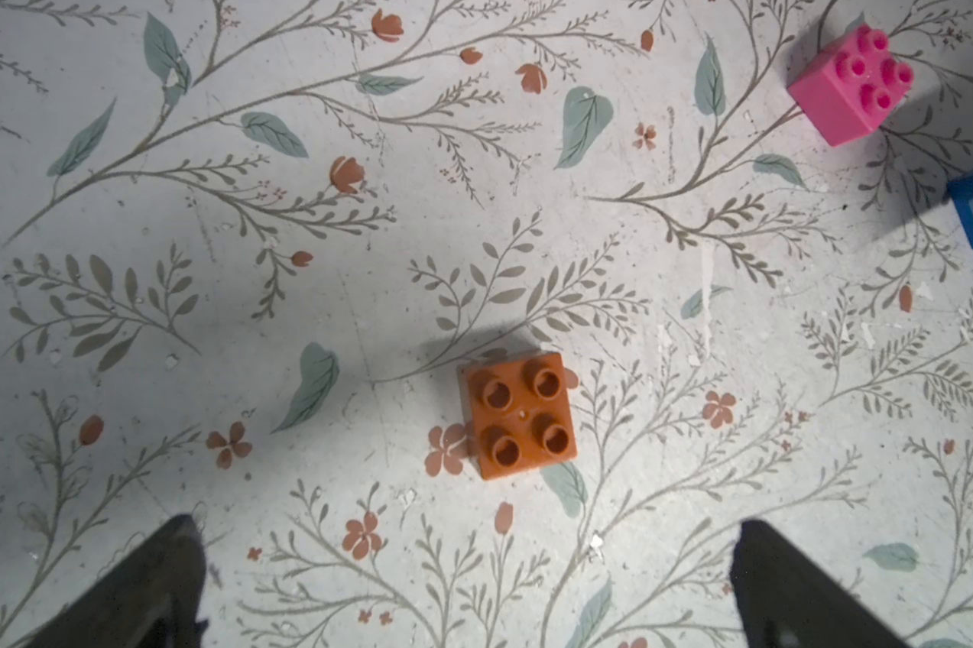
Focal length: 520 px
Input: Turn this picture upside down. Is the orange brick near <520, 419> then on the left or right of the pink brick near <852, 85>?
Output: right
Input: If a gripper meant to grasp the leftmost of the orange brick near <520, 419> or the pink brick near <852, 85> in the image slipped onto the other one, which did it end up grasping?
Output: the pink brick
